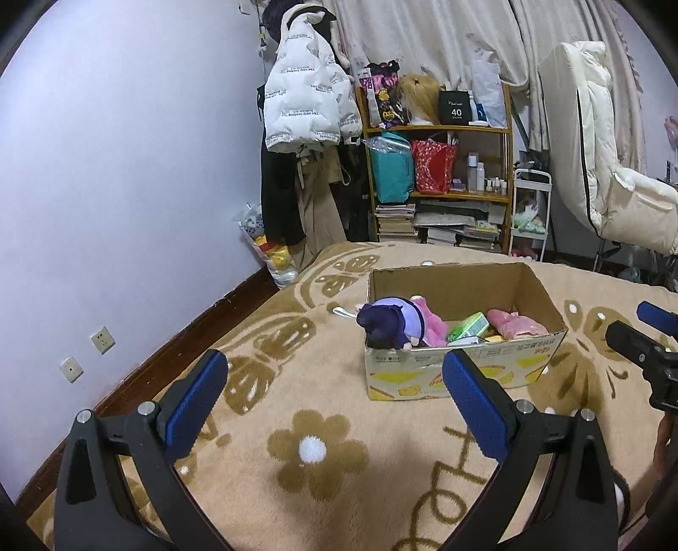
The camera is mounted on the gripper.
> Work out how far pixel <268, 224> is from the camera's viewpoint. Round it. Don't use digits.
one hundred nineteen centimetres
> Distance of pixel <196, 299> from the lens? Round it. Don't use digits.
one hundred twelve centimetres
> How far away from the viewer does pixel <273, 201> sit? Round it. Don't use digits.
one hundred fourteen centimetres
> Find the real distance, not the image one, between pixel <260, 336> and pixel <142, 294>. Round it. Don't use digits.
seventy-nine centimetres
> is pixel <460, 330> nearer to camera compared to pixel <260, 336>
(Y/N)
Y
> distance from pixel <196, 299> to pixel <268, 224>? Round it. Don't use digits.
fifty centimetres
